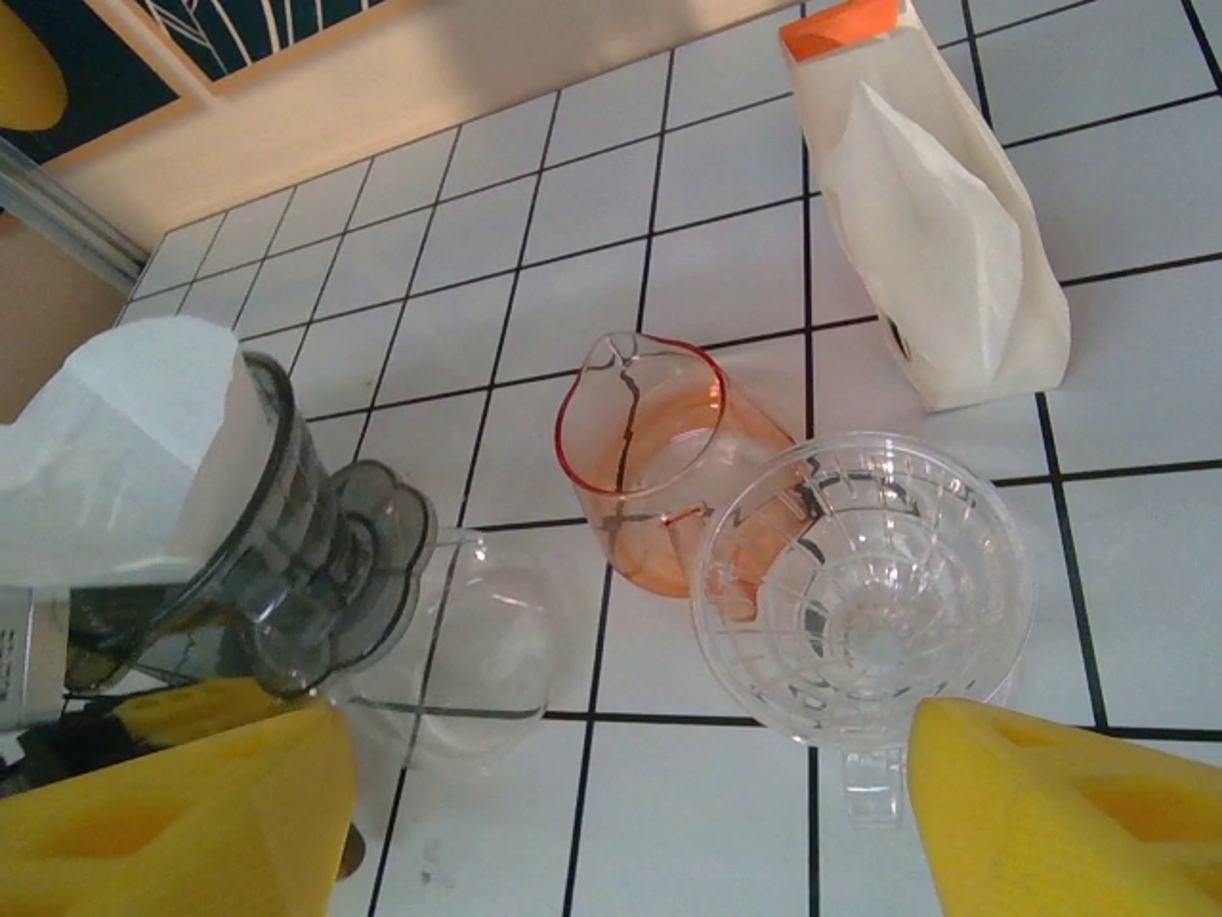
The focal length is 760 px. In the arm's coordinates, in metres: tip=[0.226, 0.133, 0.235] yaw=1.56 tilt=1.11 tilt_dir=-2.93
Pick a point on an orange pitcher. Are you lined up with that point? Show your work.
Orange pitcher: at (650, 459)
Going straight down, the gripper lands at: (895, 894)
Error right in the picture ≈ -0.080 m
Error up in the picture ≈ 0.202 m
Picture right, in the arm's axes = (cos(yaw), sin(yaw)) = (cos(1.56), sin(1.56)) = (0.011, 1.000)
Picture up, in the arm's axes = (-sin(yaw), cos(yaw)) = (-1.000, 0.011)
Move = error right * picture right + error up * picture up = -0.080 * (0.011, 1.000) + 0.202 * (-1.000, 0.011) = (-0.203, -0.078) m
New position = tip + move = (0.226, 0.133) + (-0.203, -0.078) = (0.023, 0.055) m
Length of the move = sqrt((-0.203)^2 + (-0.078)^2) = 0.217 m
Lined up (within 0.02 m)? 0.217 >= 0.02, so no
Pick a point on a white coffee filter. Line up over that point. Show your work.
White coffee filter: at (134, 440)
Going straight down, the gripper lands at: (895, 894)
Error right in the picture ≈ -0.161 m
Error up in the picture ≈ 0.106 m
Picture right, in the arm's axes = (cos(yaw), sin(yaw)) = (cos(1.56), sin(1.56)) = (0.011, 1.000)
Picture up, in the arm's axes = (-sin(yaw), cos(yaw)) = (-1.000, 0.011)
Move = error right * picture right + error up * picture up = -0.161 * (0.011, 1.000) + 0.106 * (-1.000, 0.011) = (-0.108, -0.160) m
New position = tip + move = (0.226, 0.133) + (-0.108, -0.160) = (0.118, -0.027) m
Length of the move = sqrt((-0.108)^2 + (-0.160)^2) = 0.193 m
Lined up already (within 0.02 m)? 0.193 >= 0.02, so no
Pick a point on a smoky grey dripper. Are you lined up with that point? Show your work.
Smoky grey dripper: at (287, 554)
Going straight down, the gripper lands at: (895, 894)
Error right in the picture ≈ -0.153 m
Error up in the picture ≈ 0.093 m
Picture right, in the arm's axes = (cos(yaw), sin(yaw)) = (cos(1.56), sin(1.56)) = (0.011, 1.000)
Picture up, in the arm's axes = (-sin(yaw), cos(yaw)) = (-1.000, 0.011)
Move = error right * picture right + error up * picture up = -0.153 * (0.011, 1.000) + 0.093 * (-1.000, 0.011) = (-0.095, -0.152) m
New position = tip + move = (0.226, 0.133) + (-0.095, -0.152) = (0.131, -0.019) m
Length of the move = sqrt((-0.095)^2 + (-0.152)^2) = 0.179 m
Lined up (within 0.02 m)? 0.179 >= 0.02, so no
